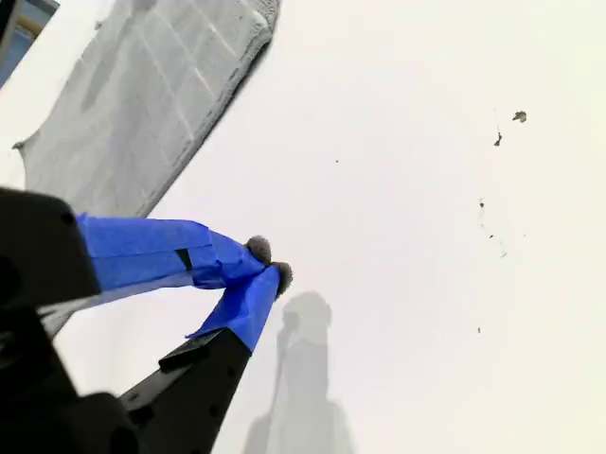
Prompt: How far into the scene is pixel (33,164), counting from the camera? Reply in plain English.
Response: Estimated at 17.5 inches.

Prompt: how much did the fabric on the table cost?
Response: i can't tell what it cost from a photo.

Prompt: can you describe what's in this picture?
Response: a black gripper with blue-taped fingers is over a white surface with a few dark specks, and a folded grey cloth lies nearby.

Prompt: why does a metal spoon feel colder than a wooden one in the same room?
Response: metal conducts heat away from your hand faster than wood does.

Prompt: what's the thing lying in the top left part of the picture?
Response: a grey cloth

